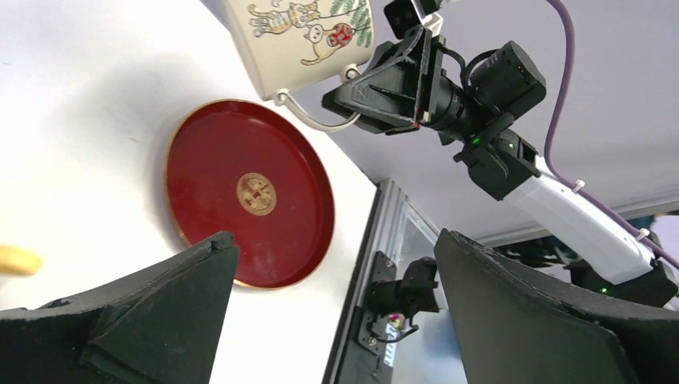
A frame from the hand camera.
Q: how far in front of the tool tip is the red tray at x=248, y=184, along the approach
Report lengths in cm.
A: Approx. 28.2cm.
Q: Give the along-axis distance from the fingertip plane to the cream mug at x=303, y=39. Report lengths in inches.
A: Approx. 8.0in.
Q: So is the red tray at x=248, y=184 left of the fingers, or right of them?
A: Left.
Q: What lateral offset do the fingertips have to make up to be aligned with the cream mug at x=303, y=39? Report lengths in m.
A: Left 0.030m.
